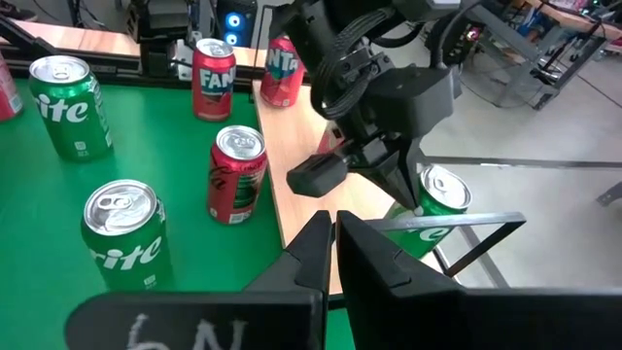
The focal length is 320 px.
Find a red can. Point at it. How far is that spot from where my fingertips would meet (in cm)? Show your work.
Where the fingertips would meet: pixel (340, 226), depth ≈ 10.9 cm
Red can: pixel (212, 56), depth ≈ 45.6 cm
Forward = object depth - fingertip depth = 45.6 - 10.9 = 34.7 cm
Right of the fingertips ≈ -15.1 cm
Down from the fingertips ≈ -18.5 cm
Distance = √(forward² + right² + down²) = √(34.7² + (-15.1)² + (-18.5)²) = 42.1 cm
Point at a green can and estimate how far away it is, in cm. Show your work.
Location: (65, 90)
Edges: (52, 56), (93, 158)
Apparent size = √((93 - 52)² + (158 - 56)²) = 110 px
Physical size ≈ 12.7 cm
Distance from the camera = focal length × physical size / apparent size = 320 × 12.7 / 110 = 36.9 cm
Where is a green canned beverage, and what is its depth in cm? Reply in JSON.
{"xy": [123, 220], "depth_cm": 25.2}
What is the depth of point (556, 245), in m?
1.819
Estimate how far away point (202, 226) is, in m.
0.403
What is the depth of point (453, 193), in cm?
31.1
